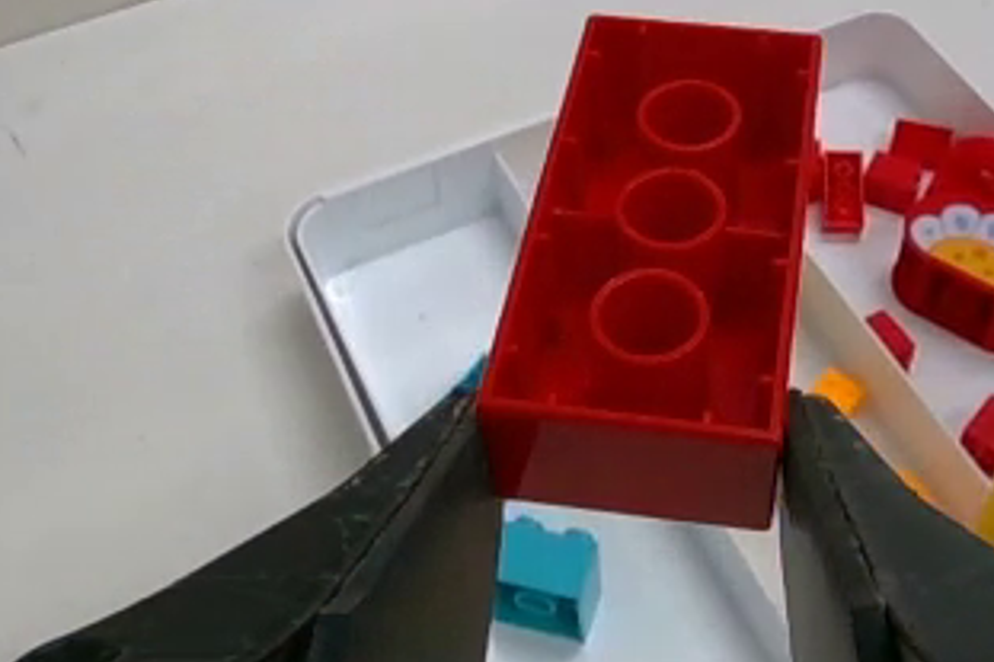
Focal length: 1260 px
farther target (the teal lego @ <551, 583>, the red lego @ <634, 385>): teal lego
